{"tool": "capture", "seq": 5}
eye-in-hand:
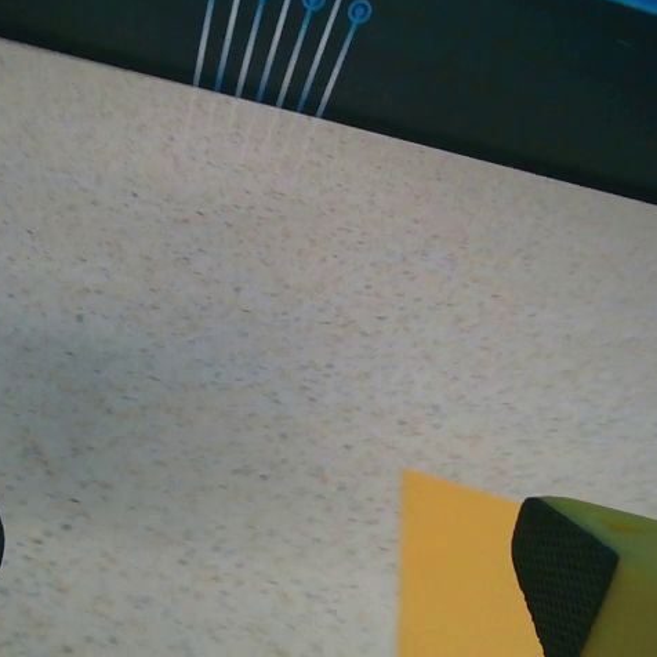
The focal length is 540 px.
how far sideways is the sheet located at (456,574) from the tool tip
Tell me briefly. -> 9.9 cm right, roughly.
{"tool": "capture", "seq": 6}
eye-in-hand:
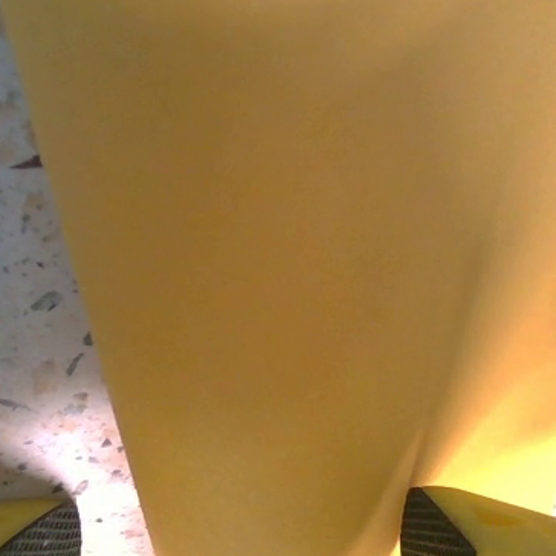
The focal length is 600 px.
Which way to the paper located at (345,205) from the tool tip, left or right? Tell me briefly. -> It's right for the paper located at (345,205).
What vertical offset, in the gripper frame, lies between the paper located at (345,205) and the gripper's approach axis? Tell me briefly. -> About 4.8 cm up.
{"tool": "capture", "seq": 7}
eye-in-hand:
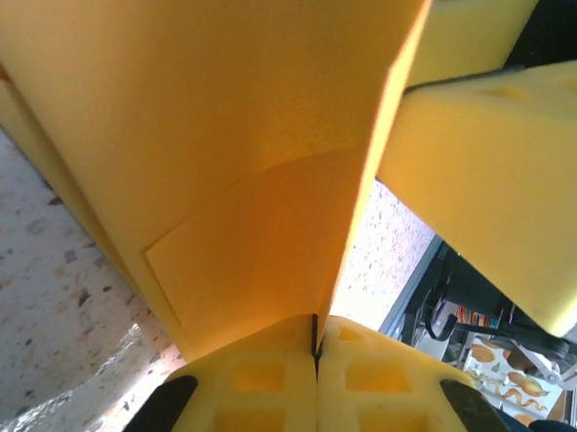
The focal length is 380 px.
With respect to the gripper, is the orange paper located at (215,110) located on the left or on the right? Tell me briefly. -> For the orange paper located at (215,110), it's left.
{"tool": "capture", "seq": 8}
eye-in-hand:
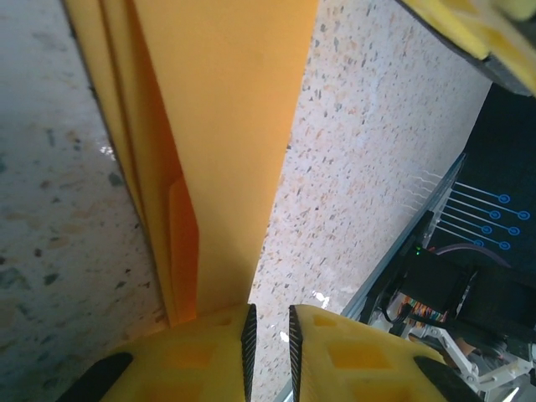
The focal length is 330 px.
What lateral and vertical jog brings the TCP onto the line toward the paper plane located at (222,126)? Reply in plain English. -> 1.0 cm left and 5.7 cm up in the end effector's frame.
